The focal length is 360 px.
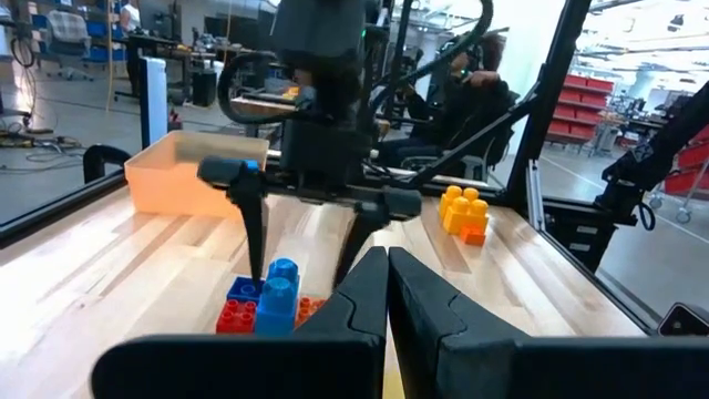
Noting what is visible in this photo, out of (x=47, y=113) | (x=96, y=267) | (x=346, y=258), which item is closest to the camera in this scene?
(x=346, y=258)

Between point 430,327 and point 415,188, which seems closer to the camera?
point 430,327

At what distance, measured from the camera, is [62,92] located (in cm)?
454.1

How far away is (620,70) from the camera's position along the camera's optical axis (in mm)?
4031

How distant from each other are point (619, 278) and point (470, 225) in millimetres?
2586

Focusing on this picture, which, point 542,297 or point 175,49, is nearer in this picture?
point 542,297

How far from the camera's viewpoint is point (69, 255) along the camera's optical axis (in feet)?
1.27

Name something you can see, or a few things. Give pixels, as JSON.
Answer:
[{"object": "table", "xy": [432, 266]}]

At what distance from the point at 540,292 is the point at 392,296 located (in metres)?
0.46

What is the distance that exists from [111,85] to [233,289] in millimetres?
5321

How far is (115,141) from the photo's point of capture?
3375mm

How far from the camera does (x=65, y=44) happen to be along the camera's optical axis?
4150mm

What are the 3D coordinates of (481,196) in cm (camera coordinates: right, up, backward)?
(27.0, 1.3, -77.8)

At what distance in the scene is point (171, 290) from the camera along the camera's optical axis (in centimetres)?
36.3

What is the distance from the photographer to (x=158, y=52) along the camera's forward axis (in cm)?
432.4

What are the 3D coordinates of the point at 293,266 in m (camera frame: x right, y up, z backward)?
(-0.057, -0.057, -0.322)

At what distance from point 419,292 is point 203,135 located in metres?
0.74

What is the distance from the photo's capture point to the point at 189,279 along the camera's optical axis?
1.257ft
